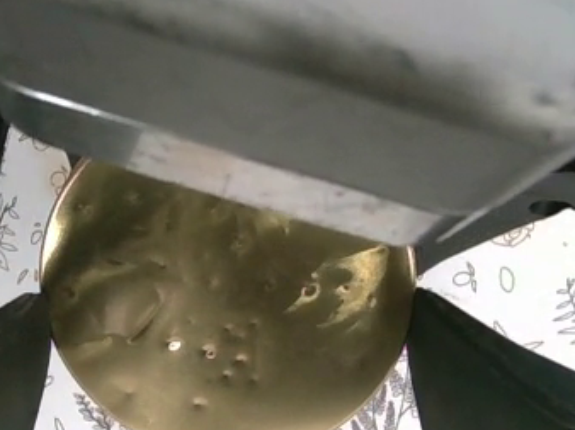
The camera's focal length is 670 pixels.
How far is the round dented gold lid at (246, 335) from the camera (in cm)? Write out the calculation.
Physical span ≈ 8.2 cm
Edges: (44, 279), (386, 375)
Apparent span = √((386 - 44)² + (375 - 279)²) = 355 px
Depth = focal length × physical span / apparent span = 670 × 8.2 / 355 = 15.5 cm
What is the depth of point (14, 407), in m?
0.124
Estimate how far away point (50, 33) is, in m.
0.039
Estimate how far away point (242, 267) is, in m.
0.147
